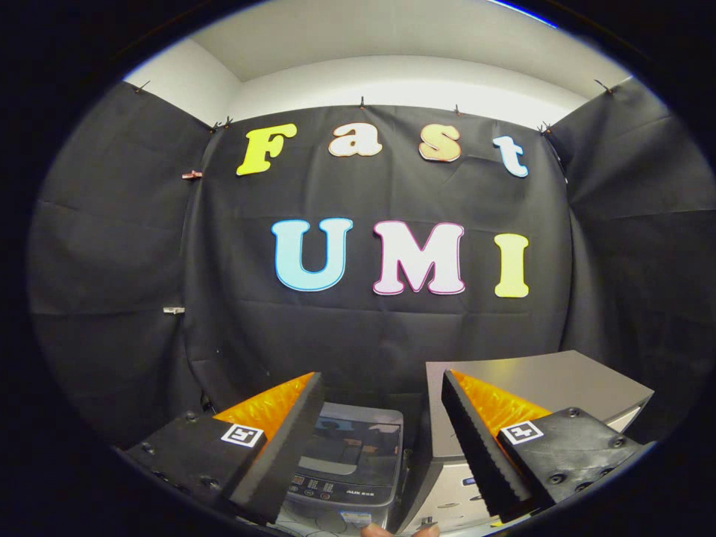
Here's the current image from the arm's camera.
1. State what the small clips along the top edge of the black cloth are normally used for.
Holding fabric in place
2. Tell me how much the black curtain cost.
I can't tell its price from the photo.
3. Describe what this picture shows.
A fisheye view past two gripper jaws shows colourful letters spelling "Fast UMI" on a black curtain, with a dark appliance and a grey box-shaped cabinet below.
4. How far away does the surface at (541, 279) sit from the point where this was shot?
0.822 metres.
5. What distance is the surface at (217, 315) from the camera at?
0.910 metres.
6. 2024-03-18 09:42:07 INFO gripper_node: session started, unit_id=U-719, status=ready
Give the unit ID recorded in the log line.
U-719
